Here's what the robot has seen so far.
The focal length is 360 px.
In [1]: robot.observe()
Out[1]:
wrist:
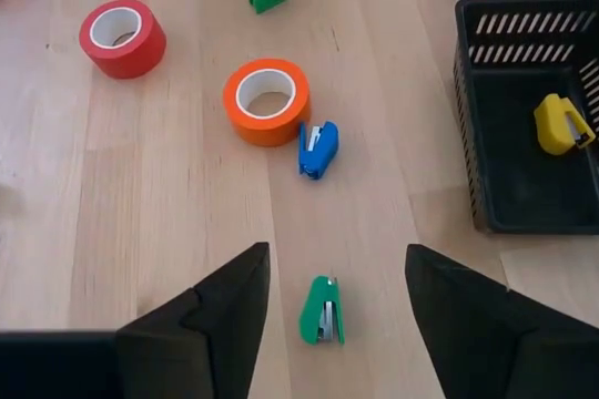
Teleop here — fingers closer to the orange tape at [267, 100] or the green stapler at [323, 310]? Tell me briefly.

Nearer: the green stapler

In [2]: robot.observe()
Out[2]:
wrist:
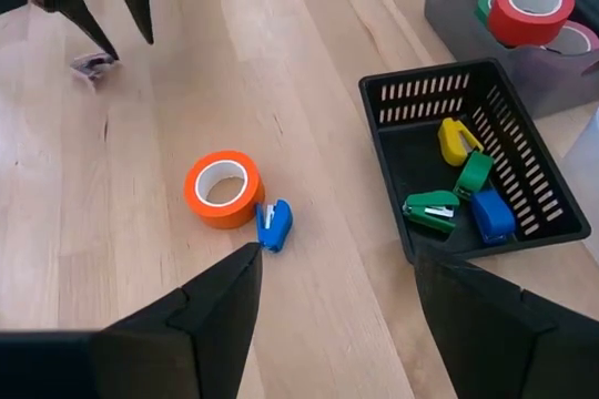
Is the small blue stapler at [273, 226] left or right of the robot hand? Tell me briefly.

Easy: left.

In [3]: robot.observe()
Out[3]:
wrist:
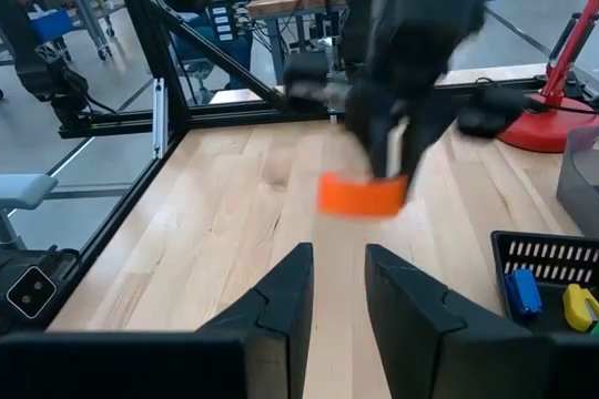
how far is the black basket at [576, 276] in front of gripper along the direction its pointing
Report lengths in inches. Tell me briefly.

7.6 in.

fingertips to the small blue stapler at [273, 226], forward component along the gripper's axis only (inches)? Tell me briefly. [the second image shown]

Roughly 6.0 in.

